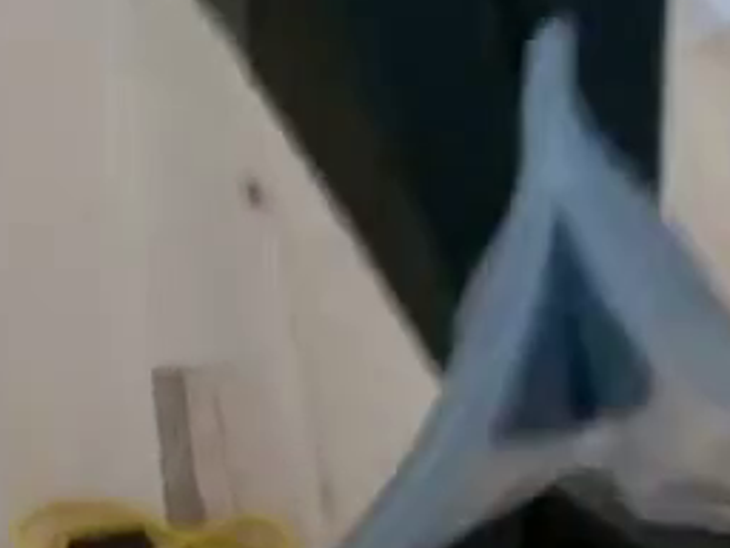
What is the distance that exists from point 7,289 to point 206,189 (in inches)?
2.71

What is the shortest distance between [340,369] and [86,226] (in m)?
0.090

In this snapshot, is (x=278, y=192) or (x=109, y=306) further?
(x=278, y=192)

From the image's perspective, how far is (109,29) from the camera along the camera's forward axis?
328mm

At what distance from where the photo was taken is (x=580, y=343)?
5.7 cm

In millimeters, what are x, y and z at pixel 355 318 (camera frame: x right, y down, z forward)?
(-3, 15, 298)

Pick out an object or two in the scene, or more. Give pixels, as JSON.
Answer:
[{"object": "loose yellow band", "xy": [149, 546]}]

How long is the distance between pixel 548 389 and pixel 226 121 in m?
0.277

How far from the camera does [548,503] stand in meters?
0.086

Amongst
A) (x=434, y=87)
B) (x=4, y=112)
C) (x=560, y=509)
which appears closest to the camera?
(x=434, y=87)

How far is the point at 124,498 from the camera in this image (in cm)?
26.1

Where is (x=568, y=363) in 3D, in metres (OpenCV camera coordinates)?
(0.013, 0.006, 0.056)

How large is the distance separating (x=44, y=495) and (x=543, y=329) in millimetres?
233

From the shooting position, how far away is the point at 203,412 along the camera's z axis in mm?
276

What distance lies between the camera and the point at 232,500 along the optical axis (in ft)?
0.874

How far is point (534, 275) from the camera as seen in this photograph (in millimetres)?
53

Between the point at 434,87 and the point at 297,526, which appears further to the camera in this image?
the point at 297,526

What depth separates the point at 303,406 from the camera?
0.282 m
